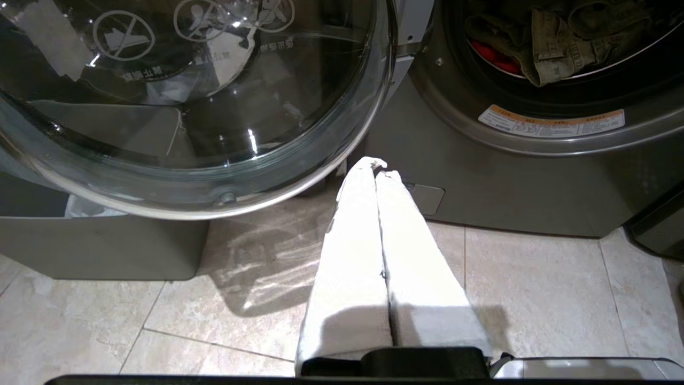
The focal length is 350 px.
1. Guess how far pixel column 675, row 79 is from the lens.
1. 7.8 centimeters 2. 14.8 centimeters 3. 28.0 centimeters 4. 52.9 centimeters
4.
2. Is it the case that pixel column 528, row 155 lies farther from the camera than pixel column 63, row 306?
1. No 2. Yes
1.
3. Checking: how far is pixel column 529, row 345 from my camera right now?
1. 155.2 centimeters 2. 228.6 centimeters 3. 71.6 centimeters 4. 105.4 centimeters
3.
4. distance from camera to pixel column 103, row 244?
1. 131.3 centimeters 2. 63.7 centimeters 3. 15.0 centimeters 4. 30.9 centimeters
2.
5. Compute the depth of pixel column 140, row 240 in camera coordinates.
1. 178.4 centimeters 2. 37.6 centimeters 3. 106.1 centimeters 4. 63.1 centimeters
4.
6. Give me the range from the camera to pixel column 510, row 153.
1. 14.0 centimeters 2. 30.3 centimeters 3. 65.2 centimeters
3.
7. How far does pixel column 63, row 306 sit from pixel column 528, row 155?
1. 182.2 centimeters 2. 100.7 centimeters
2.
